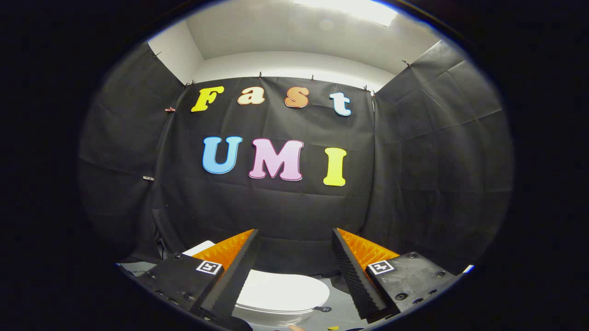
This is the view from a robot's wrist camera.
- lens-to-pixel (388,87) distance: 40.9 inches.
- distance from camera to pixel (408,138): 32.5 inches.
- depth at pixel (418,140): 28.4 inches.
- straight-line distance pixel (418,140) to pixel (388,87): 30.3 inches.
- estimated depth of pixel (183,214): 32.3 inches.
